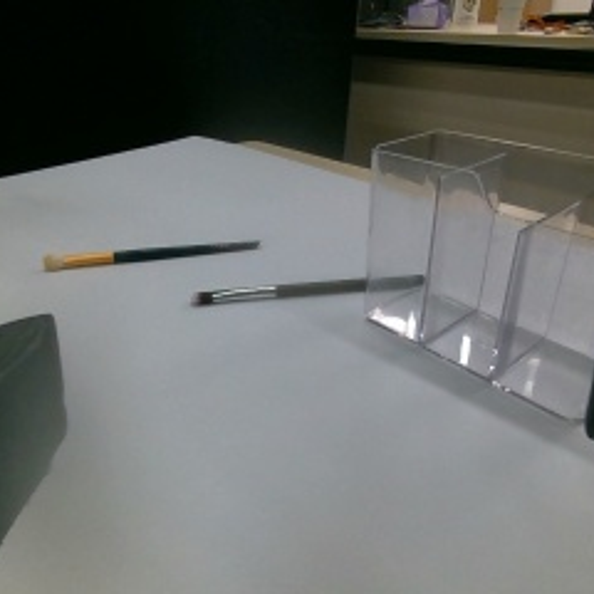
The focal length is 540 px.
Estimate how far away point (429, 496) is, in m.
0.20
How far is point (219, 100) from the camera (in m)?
1.15
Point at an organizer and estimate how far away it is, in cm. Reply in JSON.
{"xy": [530, 228], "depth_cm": 21.2}
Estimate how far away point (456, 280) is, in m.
0.26
